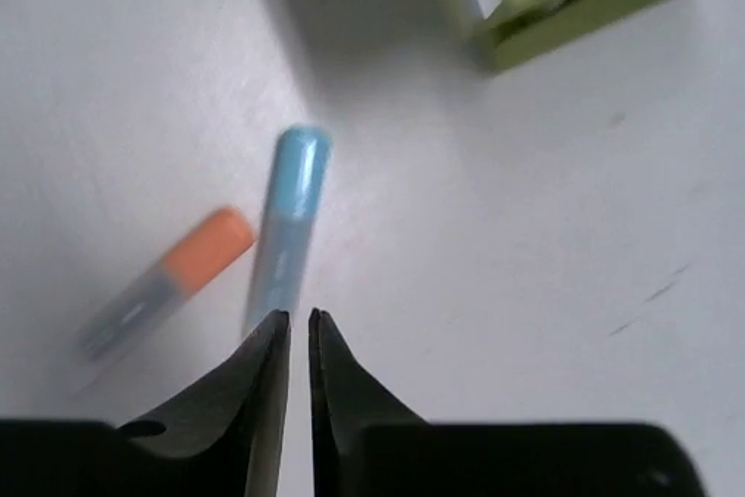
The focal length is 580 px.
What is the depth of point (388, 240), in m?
0.32
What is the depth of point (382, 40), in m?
0.31
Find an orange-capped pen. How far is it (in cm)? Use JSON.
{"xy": [169, 278], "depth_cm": 28.1}
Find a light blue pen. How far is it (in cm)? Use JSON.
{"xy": [291, 215], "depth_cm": 28.7}
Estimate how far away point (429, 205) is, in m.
0.32
